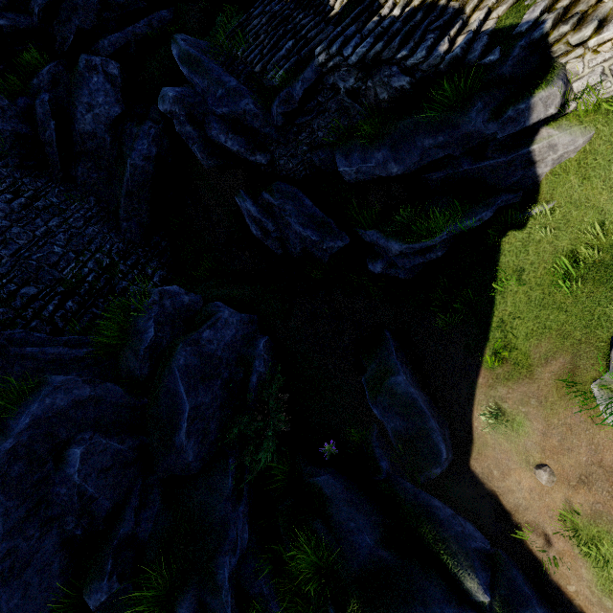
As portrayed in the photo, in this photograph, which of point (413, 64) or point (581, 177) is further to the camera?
point (413, 64)

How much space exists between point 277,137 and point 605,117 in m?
8.04

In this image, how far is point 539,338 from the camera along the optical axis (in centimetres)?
602

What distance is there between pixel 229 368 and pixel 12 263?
793cm

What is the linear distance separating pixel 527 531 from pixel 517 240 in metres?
5.82

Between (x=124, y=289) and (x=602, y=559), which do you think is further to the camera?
(x=124, y=289)

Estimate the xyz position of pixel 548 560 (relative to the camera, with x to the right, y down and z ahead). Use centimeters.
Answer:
(428, 450, 543)

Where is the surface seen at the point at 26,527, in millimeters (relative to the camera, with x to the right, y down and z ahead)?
(-4820, 3799, 5273)

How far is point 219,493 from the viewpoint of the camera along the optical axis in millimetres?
6281

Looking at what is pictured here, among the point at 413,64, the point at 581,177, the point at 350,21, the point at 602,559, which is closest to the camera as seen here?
the point at 602,559

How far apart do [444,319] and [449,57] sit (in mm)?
5723

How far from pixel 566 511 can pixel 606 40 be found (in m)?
7.85

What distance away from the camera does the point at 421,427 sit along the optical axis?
22.4ft

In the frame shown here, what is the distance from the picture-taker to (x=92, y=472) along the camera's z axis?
18.8ft

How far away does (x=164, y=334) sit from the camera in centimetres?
811

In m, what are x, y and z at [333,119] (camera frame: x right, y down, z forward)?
(0.72, -4.92, 8.05)

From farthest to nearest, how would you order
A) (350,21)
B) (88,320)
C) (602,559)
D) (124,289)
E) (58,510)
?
(124,289), (88,320), (350,21), (58,510), (602,559)

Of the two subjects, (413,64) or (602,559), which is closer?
(602,559)

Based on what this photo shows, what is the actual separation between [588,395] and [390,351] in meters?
4.02

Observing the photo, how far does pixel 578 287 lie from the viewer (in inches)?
222

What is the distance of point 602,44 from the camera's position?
5.10 meters

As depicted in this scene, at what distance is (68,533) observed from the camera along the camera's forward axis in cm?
561

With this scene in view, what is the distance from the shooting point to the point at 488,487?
649 centimetres
